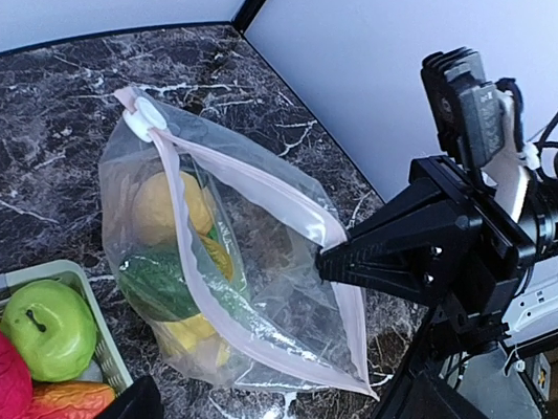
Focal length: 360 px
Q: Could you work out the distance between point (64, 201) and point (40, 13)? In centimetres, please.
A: 30.5 cm.
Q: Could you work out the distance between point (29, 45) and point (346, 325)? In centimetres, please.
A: 57.6 cm.
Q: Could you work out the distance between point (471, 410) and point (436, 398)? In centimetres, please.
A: 1.1 cm.
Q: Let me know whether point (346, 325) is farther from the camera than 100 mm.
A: Yes.
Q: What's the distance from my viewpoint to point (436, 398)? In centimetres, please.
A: 7.5 cm.
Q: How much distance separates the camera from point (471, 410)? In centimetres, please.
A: 6.6 cm.
